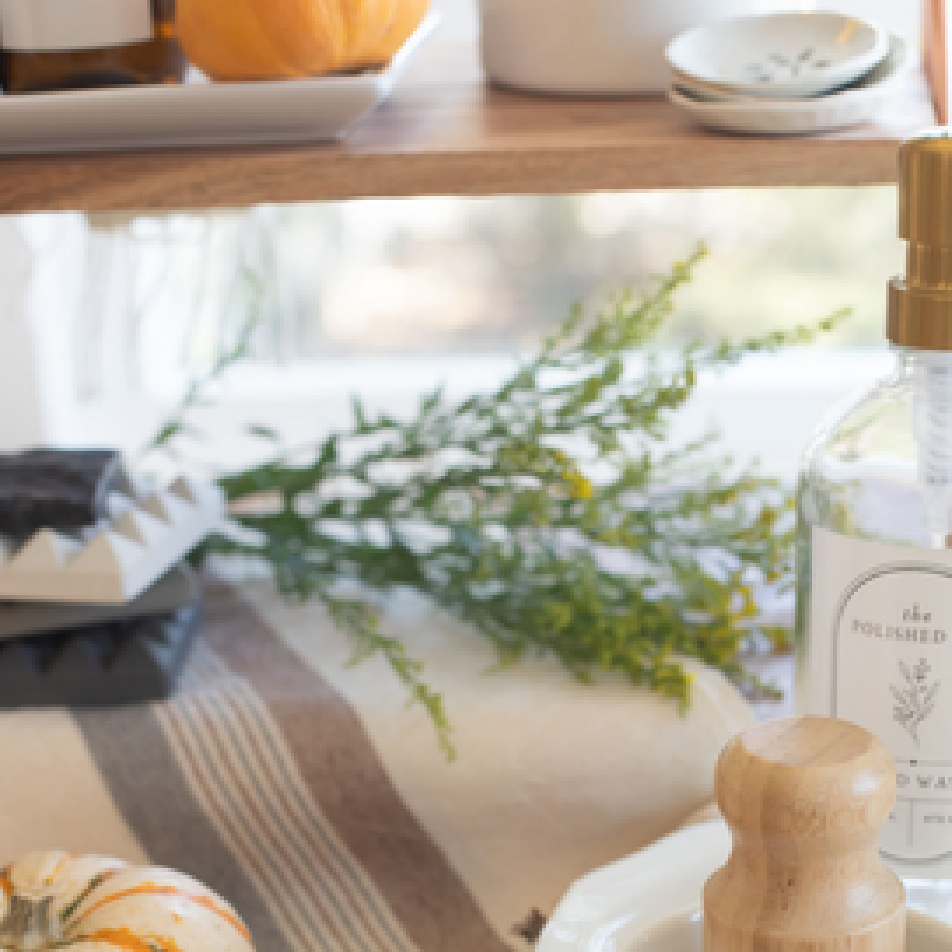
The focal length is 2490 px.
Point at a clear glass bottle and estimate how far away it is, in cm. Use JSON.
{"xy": [946, 617], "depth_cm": 66.3}
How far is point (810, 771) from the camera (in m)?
0.573
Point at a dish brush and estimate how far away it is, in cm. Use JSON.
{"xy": [803, 908], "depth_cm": 58.1}
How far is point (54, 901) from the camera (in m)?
0.675
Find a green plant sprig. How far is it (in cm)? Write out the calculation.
Position in the image: (540, 516)
Edge pixels: (211, 544), (785, 502)
Size in the image = sqrt((785 - 211)**2 + (544 - 502)**2) = 576 px
True size ~ 20.2 cm
Distance from the camera = focal length * true size / size in the image = 2490 * 20.2 / 576 = 87.3 cm
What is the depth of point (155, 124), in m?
0.714
